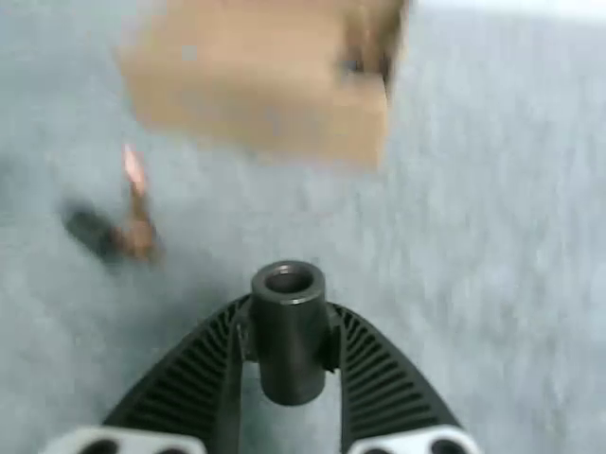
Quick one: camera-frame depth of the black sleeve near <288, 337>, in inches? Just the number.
4.2
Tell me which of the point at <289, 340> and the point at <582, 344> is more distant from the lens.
point at <582, 344>
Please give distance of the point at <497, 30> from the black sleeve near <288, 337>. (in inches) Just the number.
13.1
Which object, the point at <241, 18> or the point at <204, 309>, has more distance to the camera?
point at <241, 18>
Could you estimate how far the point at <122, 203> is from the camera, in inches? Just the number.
9.5
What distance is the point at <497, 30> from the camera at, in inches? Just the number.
13.4
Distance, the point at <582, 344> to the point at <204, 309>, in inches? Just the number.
6.7
